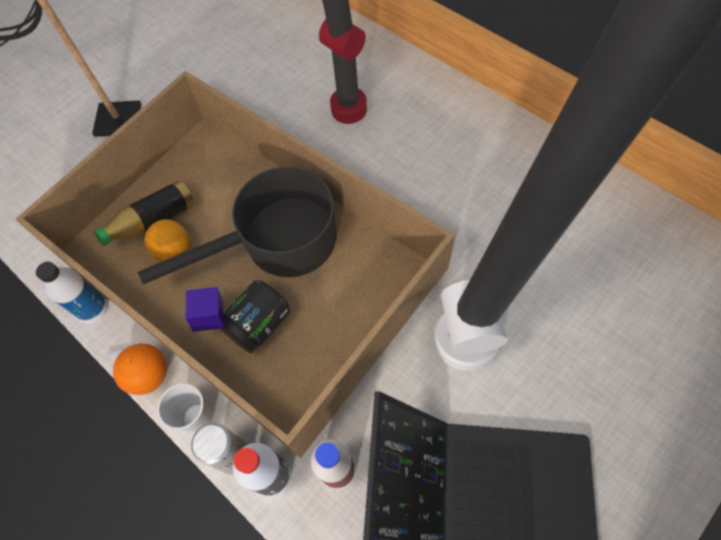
- farther from camera: the point at (216, 305) than the pot seen at (273, 225)? Write 1 for yes and 0 for no.
- 0
- farther from camera: the can seen at (216, 447) than the bottle seen at (72, 292)? Write 1 for yes and 0 for no.
- 0
- farther from camera: the point at (278, 128) than the point at (218, 127)? Write 1 for yes and 0 for no.
- 0
- farther from camera: the point at (655, 5) than the point at (611, 385)? Write 1 for yes and 0 for no.
- 0
- farther from camera: the point at (218, 258) than the point at (356, 356)? Write 1 for yes and 0 for no.
- 1
- The can seen at (216, 447) to the bottle seen at (72, 292), how far (centimetres)? Reply in plain English.
- I get 36 cm.
- Could you tell me how far apart the pot seen at (273, 225) and the point at (278, 128) really are (centimetres)? Reply in plain English.
- Looks like 17 cm.
- Compute the norm of the vector from the point at (655, 5) to the point at (218, 127). (in centimetres) Reply in plain English.
- Best guess: 93 cm.
